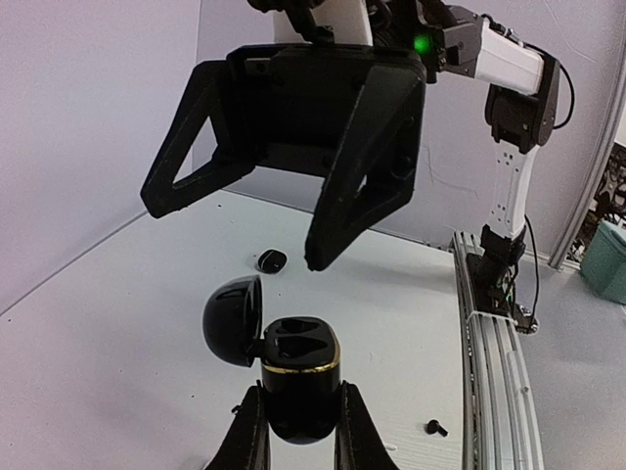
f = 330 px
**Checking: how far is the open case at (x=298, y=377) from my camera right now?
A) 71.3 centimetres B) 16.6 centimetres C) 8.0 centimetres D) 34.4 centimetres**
C

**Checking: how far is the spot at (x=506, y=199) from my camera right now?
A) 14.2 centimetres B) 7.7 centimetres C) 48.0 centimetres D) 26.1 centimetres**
C

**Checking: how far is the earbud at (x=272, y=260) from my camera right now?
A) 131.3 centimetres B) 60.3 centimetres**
B

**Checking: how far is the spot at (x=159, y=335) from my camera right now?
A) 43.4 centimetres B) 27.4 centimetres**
A

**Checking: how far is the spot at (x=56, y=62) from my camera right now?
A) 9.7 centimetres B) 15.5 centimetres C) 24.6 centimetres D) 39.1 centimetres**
D

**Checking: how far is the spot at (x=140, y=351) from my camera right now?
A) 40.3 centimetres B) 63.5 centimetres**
A

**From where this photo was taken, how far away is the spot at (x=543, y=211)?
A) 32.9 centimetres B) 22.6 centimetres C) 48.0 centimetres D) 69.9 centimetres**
D

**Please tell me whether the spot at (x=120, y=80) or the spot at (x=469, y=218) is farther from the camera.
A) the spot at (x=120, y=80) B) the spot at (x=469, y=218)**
B

